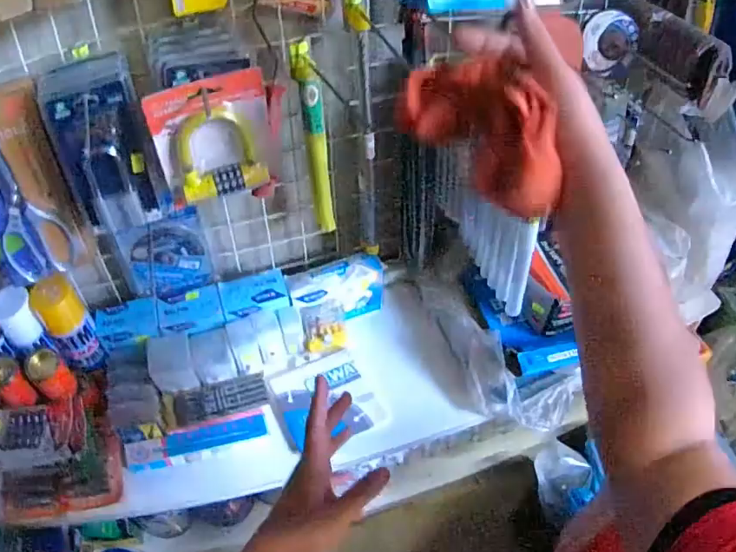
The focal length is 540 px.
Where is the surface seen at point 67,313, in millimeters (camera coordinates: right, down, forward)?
(-400, 56, 636)

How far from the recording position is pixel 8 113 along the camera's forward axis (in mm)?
457

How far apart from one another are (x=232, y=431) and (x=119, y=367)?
0.184 m

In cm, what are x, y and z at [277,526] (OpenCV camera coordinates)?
(-7.8, 23.1, 44.9)

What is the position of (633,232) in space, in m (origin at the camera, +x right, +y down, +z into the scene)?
(0.191, -0.028, 0.349)

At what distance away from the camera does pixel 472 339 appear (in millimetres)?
776

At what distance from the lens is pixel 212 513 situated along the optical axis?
886mm

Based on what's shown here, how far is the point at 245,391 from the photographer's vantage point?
72.5cm

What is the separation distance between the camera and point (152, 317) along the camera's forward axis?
0.711 m

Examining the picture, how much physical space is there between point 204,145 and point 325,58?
0.228m

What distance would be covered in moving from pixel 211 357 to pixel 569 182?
21.29 inches

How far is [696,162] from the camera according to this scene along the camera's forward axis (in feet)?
2.258

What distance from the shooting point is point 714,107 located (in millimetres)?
610

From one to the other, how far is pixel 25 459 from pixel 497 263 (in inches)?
27.84

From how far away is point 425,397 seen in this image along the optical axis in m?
0.747

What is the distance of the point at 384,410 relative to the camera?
73.9 centimetres
